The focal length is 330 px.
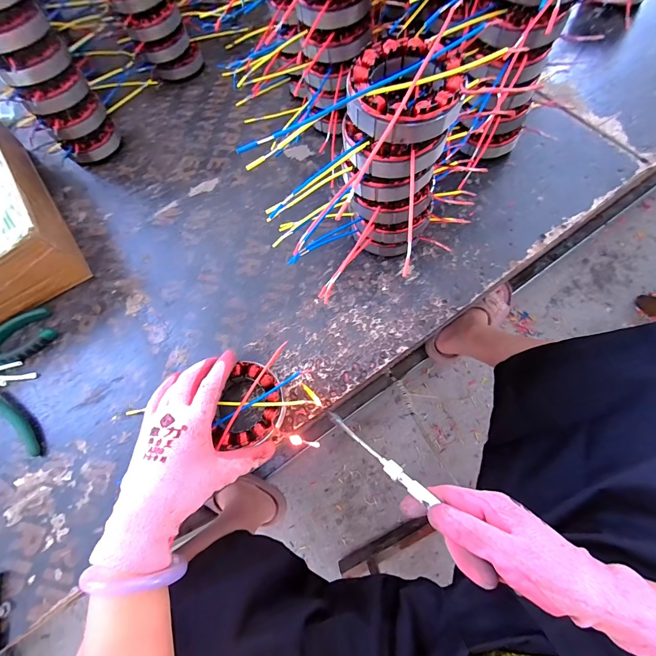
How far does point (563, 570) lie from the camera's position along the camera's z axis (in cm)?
22.2

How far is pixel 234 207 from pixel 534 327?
852 mm

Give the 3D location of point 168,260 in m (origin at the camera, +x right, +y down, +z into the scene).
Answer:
(-0.208, -0.088, 0.431)

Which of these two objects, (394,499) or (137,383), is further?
(394,499)

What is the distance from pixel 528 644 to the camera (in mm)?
294

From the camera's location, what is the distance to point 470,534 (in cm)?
24.3

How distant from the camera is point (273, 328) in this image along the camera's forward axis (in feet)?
1.273

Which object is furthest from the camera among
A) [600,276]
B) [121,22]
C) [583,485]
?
[600,276]

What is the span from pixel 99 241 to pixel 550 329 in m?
1.035

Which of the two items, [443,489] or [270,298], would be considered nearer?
[443,489]

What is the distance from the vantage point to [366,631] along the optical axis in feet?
1.155

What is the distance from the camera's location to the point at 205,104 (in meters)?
0.538

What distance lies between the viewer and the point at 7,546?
0.322 meters

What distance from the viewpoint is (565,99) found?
0.471 meters

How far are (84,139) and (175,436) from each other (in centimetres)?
47.1

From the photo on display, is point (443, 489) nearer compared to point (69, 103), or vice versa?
point (443, 489)

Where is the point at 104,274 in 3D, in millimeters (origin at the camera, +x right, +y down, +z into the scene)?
(-292, -70, 431)

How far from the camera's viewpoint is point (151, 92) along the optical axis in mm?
557

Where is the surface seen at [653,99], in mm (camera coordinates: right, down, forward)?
(449, -315, 454)

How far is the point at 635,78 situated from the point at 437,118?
0.477 meters

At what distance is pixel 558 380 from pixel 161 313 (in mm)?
582

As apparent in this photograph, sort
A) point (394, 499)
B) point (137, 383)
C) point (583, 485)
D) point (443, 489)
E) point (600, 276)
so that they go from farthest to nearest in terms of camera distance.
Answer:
point (600, 276) > point (394, 499) > point (583, 485) > point (137, 383) > point (443, 489)

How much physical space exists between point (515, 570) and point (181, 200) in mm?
541
